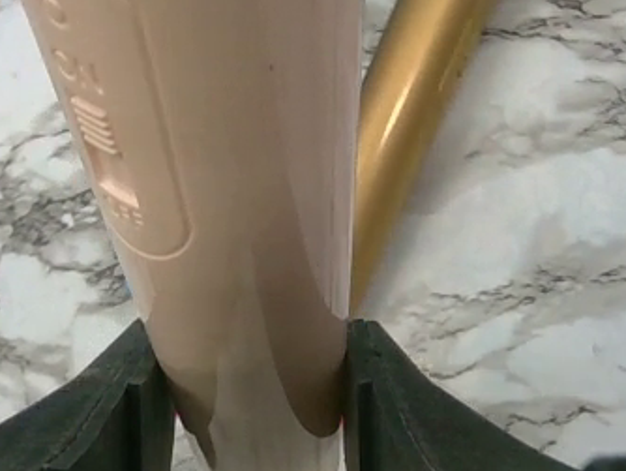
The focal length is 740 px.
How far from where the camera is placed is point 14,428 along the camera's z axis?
0.09m

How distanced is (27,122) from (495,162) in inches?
9.31

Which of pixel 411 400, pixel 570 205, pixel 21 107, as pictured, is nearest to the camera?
pixel 411 400

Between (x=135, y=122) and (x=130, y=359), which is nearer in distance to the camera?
(x=135, y=122)

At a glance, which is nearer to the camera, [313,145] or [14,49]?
[313,145]

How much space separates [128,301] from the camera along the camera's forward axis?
32.7 centimetres

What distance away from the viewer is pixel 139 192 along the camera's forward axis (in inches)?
2.96

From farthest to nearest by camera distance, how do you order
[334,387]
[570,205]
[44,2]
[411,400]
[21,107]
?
[21,107] → [570,205] → [334,387] → [411,400] → [44,2]

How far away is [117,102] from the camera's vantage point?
0.07 m

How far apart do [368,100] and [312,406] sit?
0.17 m

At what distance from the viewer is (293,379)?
0.11m

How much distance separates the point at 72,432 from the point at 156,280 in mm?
21

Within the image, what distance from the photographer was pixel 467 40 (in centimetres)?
26.9

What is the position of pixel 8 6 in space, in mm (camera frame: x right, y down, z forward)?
(-167, -125, 397)

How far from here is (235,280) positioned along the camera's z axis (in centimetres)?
8.5

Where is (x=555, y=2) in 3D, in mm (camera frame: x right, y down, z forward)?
(94, -90, 287)

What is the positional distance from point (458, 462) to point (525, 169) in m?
0.21

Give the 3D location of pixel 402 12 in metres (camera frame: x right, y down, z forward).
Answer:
(0.033, -0.082, 0.273)

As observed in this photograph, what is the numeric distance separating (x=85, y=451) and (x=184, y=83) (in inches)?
1.72

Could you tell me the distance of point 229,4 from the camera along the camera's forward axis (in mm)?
59

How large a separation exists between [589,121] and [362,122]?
0.273 feet

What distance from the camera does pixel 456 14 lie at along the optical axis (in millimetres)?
266

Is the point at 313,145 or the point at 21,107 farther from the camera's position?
the point at 21,107
